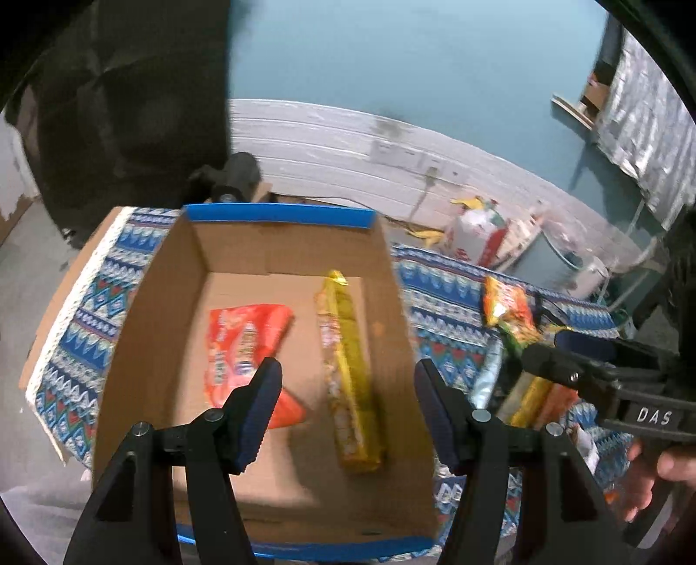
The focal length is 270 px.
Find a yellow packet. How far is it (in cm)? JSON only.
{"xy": [350, 383], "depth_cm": 23.6}
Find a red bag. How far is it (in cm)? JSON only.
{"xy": [244, 343], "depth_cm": 24.1}
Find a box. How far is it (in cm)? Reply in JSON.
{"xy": [144, 313], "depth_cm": 18.8}
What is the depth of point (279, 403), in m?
0.219
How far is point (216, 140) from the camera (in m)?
0.698
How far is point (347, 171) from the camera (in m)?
0.873
